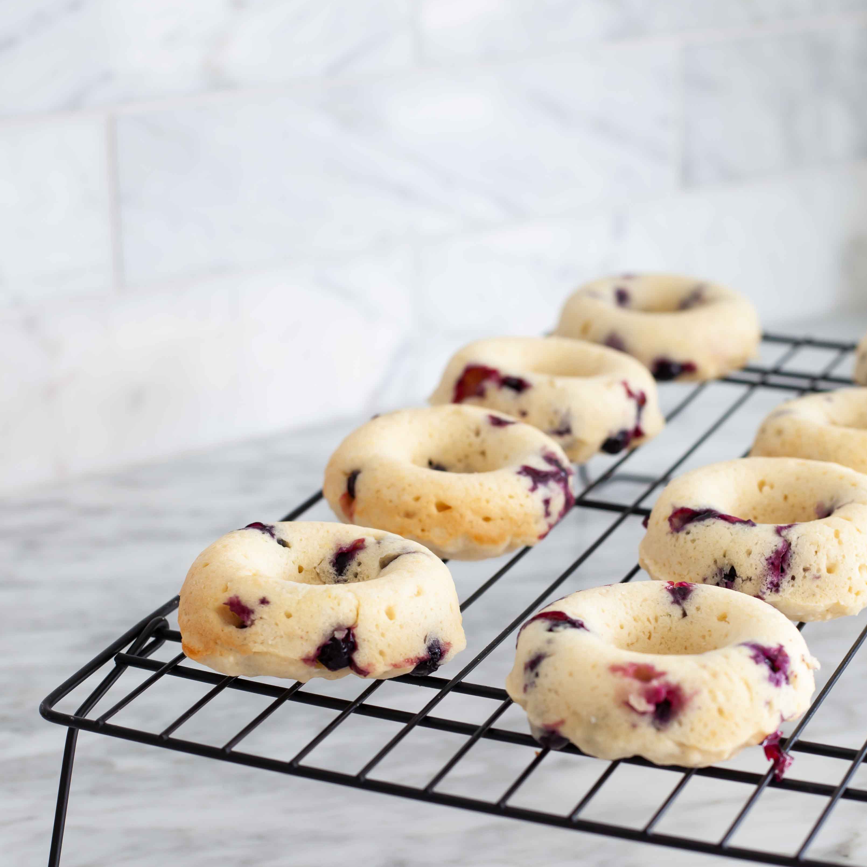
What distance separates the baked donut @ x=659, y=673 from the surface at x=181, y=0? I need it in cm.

around 43.3 centimeters

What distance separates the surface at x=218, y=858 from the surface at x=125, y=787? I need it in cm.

around 5.3 centimeters

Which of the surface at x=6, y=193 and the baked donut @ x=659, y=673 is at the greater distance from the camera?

the surface at x=6, y=193

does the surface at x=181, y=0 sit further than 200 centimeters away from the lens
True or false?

false

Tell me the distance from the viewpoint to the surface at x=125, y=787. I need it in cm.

around 82.8 centimeters

